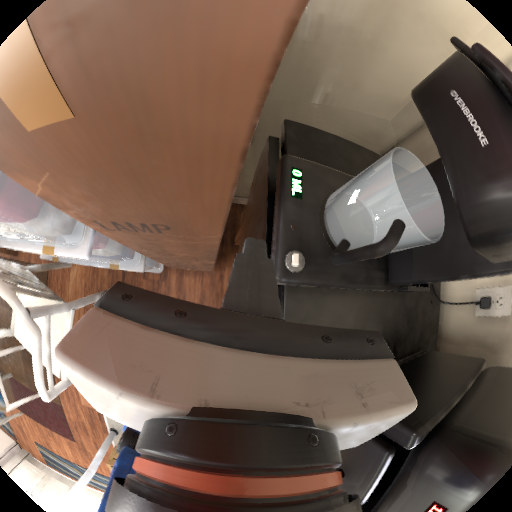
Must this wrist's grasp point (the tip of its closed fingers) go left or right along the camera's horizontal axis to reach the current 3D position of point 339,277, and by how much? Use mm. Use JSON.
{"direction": "right", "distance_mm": 121}

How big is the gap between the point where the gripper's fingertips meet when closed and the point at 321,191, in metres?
0.154

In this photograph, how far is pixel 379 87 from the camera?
0.349 metres

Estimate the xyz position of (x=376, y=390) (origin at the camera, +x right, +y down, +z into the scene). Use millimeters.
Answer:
(42, 47, 49)

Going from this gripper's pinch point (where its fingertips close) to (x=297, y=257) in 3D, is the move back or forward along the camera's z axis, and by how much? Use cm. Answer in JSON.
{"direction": "forward", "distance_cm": 2.4}

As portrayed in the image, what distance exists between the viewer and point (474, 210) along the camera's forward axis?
64mm

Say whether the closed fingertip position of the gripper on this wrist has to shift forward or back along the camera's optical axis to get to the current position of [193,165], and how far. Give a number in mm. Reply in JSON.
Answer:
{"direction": "back", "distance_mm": 79}

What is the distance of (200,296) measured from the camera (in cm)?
115.0

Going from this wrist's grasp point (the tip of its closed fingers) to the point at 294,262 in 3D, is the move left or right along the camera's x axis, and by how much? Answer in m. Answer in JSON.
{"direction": "right", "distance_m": 0.047}

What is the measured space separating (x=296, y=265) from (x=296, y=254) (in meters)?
0.015

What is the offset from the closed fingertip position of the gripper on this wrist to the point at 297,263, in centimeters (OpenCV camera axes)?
(5.1, 1.6, 2.3)

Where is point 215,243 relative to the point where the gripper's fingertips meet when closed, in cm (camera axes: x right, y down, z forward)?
(-7.8, -1.8, 18.3)

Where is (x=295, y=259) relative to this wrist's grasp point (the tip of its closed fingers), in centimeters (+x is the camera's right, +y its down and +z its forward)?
(4.9, 1.1, 2.4)

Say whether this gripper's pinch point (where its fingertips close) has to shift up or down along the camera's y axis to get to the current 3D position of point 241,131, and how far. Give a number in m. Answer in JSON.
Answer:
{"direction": "up", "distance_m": 0.062}

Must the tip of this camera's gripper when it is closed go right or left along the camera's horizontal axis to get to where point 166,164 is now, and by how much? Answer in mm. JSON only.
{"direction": "left", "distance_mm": 64}

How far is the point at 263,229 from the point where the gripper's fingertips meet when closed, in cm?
12.8

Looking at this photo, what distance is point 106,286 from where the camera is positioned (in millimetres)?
1011

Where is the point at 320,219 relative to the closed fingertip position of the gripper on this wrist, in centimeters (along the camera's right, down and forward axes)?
(9.4, -4.5, 6.3)
